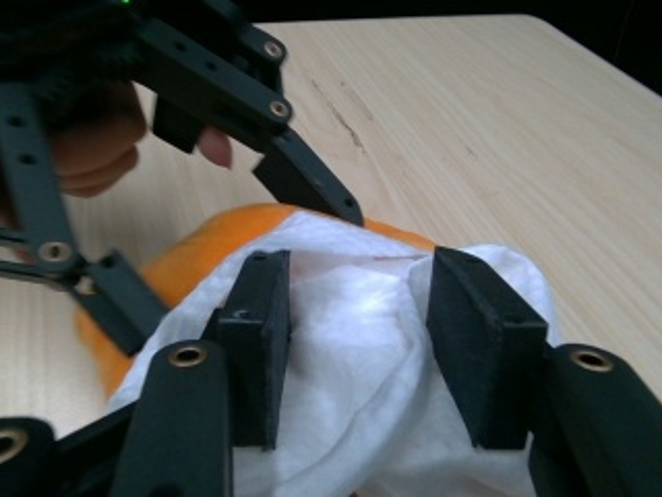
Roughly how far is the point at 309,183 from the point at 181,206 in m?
0.145

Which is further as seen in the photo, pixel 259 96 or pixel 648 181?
pixel 648 181

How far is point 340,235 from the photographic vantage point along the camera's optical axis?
0.369 ft

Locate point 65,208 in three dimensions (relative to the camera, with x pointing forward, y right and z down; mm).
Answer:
(106, -64, -10)

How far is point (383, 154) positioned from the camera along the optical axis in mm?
318

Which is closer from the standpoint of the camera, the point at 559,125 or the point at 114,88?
the point at 114,88

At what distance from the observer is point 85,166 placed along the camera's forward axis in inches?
5.66

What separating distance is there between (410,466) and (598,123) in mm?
411

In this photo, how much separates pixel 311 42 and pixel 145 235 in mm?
274

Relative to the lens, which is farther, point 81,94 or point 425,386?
point 81,94

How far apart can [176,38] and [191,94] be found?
0.016 meters

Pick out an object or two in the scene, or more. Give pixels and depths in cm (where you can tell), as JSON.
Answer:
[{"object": "toy", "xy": [220, 232]}, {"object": "wipe", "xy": [354, 363], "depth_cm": 8.7}]

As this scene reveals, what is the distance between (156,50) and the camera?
128mm

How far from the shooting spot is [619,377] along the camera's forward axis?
6.4 cm

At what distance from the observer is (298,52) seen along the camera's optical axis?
403 millimetres

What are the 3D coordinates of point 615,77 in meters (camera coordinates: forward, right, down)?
(0.468, 0.291, -0.175)

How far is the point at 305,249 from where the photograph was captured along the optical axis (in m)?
0.108

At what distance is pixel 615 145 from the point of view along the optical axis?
1.228 ft
